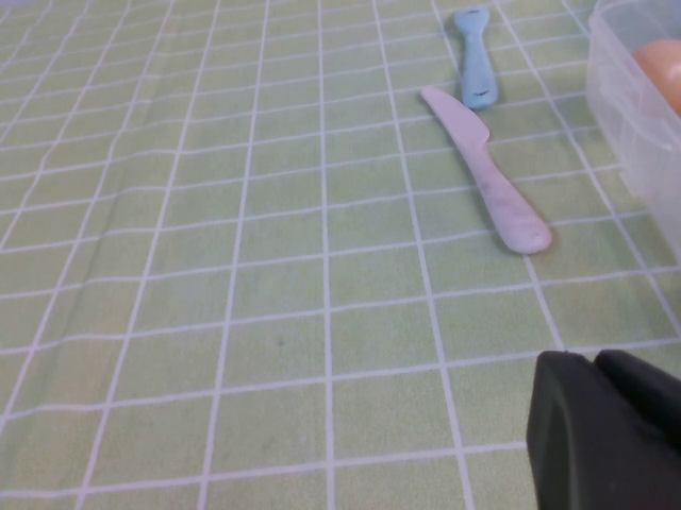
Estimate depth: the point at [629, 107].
336 mm
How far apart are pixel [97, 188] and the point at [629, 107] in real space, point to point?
337 mm
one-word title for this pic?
Utensils
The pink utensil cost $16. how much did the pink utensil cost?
It cost $16.
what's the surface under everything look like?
pale green with a white grid
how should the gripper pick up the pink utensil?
gently, around its narrow middle
